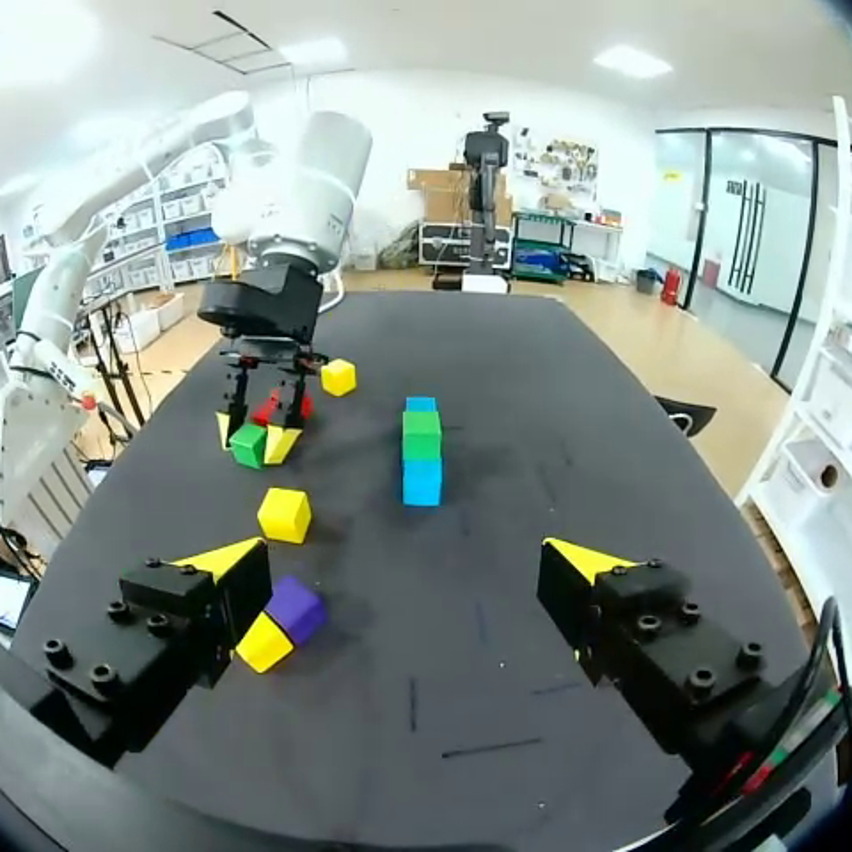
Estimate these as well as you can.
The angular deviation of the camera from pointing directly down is 54°.
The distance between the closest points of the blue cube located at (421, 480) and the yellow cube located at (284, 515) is 76 mm.
